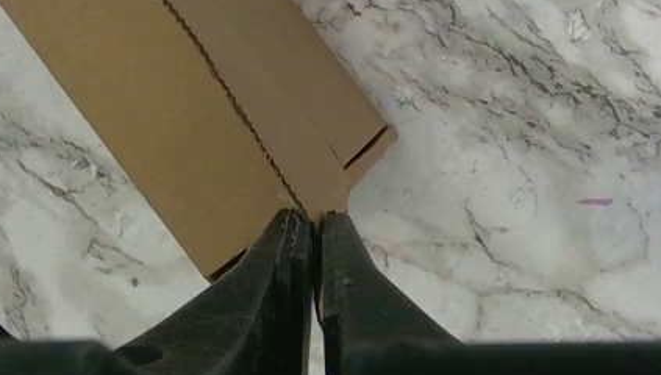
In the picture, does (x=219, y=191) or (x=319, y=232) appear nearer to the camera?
(x=319, y=232)

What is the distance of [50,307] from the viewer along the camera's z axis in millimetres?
328

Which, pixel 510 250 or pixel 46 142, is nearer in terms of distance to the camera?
pixel 510 250

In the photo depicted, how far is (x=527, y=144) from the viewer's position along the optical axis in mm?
255

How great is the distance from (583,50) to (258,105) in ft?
0.424

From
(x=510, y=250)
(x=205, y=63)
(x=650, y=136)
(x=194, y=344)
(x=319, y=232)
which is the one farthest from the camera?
(x=510, y=250)

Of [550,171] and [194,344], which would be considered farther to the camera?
[550,171]

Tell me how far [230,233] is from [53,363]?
15.4cm

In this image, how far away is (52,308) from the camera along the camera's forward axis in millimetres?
328

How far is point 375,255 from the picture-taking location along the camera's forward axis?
0.921 feet

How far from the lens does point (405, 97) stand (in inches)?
10.32

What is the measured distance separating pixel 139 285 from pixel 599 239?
198 mm

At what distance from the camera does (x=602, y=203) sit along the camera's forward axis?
0.254m

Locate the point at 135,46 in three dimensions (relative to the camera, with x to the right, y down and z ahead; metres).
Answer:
(-0.052, -0.038, 0.180)

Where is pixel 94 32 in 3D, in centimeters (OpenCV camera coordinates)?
(-6.4, -4.2, 18.2)

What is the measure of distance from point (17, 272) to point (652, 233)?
0.280 m

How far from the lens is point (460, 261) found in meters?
0.273

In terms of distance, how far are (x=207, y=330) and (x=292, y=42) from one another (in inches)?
7.24

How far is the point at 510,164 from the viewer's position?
10.18 inches

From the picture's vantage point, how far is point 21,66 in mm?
301

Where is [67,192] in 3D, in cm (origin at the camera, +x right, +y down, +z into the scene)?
(-11.9, 0.2, 31.1)

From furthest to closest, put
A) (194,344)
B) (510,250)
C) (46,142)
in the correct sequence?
(46,142) → (510,250) → (194,344)

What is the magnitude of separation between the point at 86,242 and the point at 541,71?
8.37 inches
